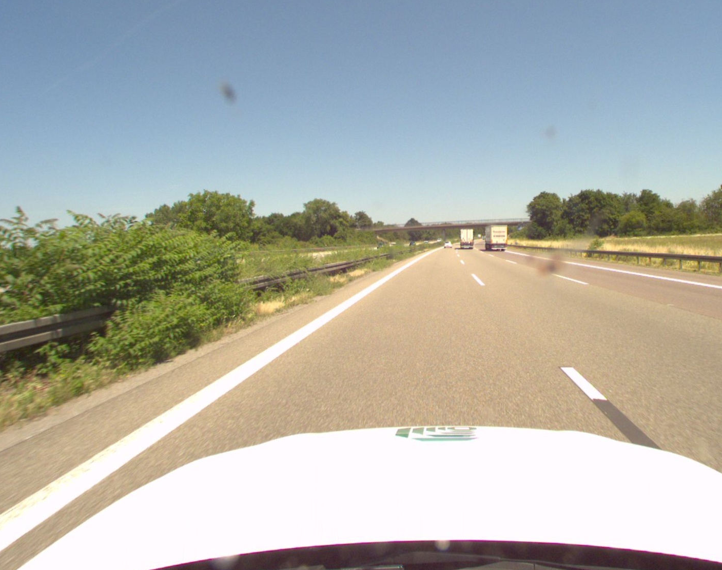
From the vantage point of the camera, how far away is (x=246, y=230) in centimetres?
6523

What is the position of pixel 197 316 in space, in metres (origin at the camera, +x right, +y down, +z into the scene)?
(-2.43, 0.44, 8.14)

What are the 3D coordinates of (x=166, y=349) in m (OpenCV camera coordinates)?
(-2.64, 0.85, 7.49)

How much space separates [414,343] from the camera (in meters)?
7.68

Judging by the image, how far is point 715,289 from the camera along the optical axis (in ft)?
46.2

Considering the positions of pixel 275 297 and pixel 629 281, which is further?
pixel 629 281

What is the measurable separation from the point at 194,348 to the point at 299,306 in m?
5.16

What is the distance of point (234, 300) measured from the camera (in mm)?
10150

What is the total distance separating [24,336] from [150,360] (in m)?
1.36

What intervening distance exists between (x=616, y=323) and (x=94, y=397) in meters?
8.15

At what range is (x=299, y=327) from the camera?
9.45m

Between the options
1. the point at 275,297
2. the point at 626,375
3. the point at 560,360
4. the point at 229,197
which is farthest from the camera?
the point at 229,197

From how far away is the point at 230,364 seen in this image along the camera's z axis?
680 cm

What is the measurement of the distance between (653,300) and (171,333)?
11.0 metres

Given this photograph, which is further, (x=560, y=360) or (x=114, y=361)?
(x=114, y=361)

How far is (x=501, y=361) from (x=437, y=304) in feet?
20.1

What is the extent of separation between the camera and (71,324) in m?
7.21

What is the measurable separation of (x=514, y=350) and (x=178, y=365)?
4481 mm

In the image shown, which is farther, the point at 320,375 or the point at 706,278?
the point at 706,278

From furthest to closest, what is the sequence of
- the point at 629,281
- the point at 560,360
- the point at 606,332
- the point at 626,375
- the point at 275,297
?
the point at 629,281 → the point at 275,297 → the point at 606,332 → the point at 560,360 → the point at 626,375

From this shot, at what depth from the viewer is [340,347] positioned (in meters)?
7.62

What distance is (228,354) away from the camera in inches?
290

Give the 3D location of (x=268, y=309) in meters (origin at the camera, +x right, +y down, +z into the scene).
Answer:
(-1.99, 0.51, 11.77)
